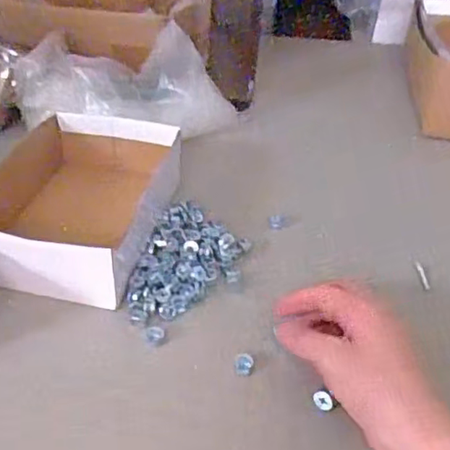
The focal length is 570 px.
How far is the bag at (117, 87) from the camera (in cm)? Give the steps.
Edges: (17, 104), (216, 85)
True size ≈ 25.4 cm
Apparent size = sqrt((216 - 17)^2 + (104 - 85)^2) = 200 px
Depth = focal length * true size / apparent size = 570 * 25.4 / 200 = 72.4 cm
